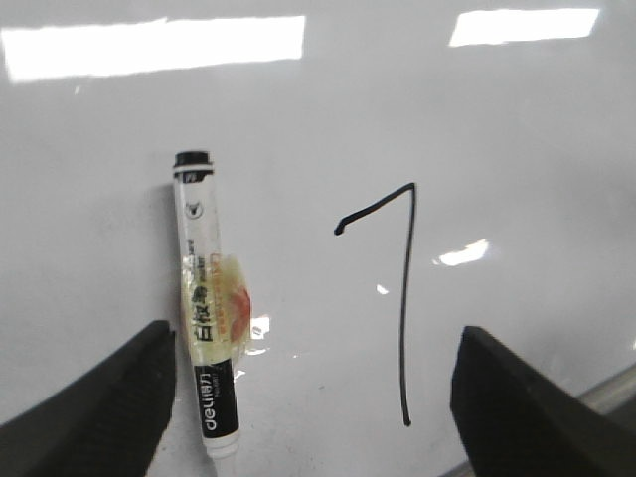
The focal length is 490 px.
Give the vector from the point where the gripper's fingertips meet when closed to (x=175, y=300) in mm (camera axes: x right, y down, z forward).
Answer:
(-60, 2, 91)

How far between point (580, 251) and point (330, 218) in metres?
0.187

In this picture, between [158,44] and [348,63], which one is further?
[348,63]

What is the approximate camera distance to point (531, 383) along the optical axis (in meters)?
0.087

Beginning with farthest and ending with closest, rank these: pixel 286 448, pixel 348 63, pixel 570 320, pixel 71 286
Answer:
1. pixel 570 320
2. pixel 348 63
3. pixel 286 448
4. pixel 71 286

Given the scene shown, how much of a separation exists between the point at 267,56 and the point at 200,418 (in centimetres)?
15.9

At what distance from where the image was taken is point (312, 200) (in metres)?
0.236

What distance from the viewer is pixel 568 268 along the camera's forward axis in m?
0.317

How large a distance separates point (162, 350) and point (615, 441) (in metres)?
0.081

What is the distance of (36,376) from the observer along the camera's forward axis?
0.607 feet

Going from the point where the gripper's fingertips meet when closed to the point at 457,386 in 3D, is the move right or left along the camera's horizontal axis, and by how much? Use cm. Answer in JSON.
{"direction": "right", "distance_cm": 3.2}

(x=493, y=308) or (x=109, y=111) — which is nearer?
(x=109, y=111)

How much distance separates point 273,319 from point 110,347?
2.70 inches

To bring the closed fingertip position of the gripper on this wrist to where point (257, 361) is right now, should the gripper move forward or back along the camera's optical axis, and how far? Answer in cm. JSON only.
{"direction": "forward", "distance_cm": 10.5}

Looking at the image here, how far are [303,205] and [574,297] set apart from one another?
0.200 metres

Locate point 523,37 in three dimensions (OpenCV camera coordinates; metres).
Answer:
(0.123, -0.109, 0.297)

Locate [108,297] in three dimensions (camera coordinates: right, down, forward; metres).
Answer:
(-0.083, 0.031, 0.196)

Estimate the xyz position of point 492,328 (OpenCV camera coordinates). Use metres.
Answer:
(0.100, 0.063, 0.285)

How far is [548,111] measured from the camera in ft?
1.010

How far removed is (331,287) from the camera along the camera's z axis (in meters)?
0.239

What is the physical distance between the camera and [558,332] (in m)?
0.310

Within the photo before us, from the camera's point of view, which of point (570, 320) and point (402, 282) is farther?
point (570, 320)

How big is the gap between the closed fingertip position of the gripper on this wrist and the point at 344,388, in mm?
133

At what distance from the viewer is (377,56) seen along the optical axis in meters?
0.252

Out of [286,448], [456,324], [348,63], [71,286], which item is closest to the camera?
[71,286]

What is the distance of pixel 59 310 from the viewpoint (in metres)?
0.189

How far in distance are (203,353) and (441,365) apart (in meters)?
0.140
